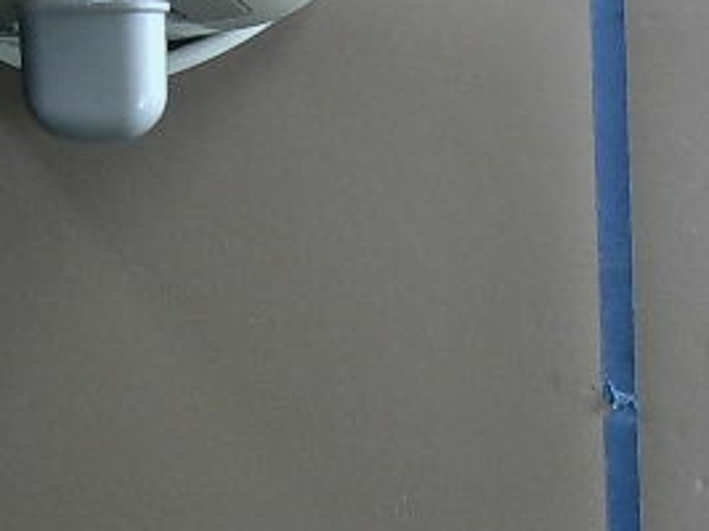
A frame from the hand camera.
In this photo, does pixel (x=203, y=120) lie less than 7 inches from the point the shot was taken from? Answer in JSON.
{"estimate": false}

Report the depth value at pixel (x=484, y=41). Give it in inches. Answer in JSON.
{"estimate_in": 14.3}

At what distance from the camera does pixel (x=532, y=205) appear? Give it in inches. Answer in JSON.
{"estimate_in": 14.4}

